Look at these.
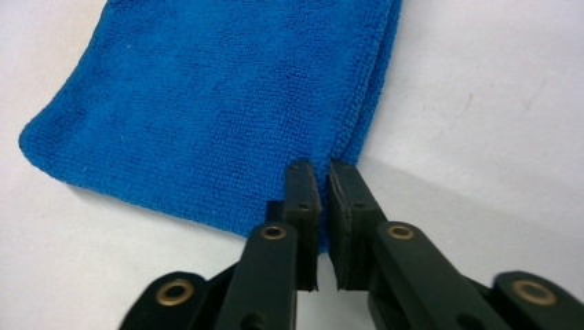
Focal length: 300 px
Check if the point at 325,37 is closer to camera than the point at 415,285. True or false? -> False
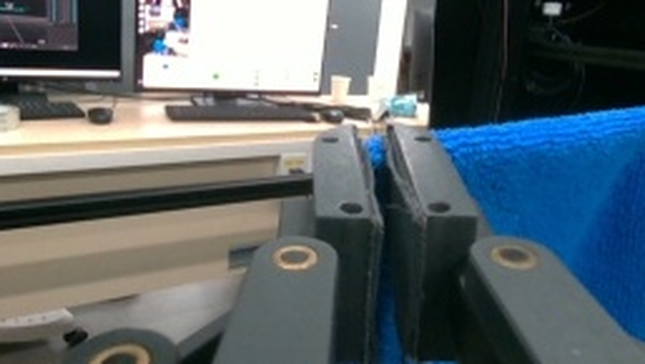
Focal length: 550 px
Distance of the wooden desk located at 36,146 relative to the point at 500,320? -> 1266 mm
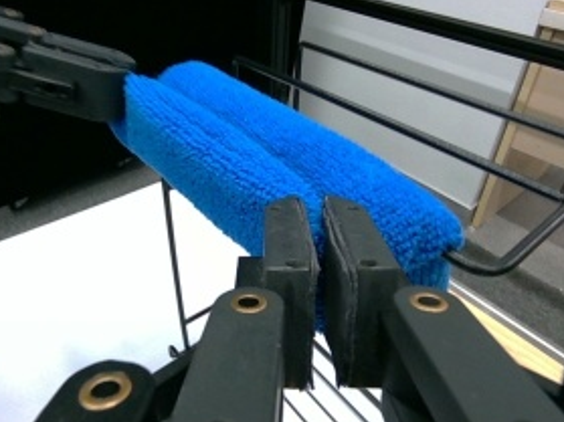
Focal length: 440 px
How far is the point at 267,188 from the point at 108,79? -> 104 mm
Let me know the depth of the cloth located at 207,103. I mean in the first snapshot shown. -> 140 mm
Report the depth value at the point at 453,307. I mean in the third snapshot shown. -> 68 mm
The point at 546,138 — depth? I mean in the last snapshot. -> 1271 mm
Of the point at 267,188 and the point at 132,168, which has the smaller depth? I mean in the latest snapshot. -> The point at 267,188
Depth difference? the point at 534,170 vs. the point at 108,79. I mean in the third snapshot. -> 1499 mm
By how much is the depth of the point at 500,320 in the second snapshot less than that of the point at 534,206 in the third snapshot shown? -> 1593 mm
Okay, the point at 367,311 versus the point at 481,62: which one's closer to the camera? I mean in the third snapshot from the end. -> The point at 367,311
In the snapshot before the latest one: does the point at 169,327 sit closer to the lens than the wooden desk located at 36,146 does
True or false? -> False
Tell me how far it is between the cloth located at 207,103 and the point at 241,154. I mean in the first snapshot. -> 39 mm
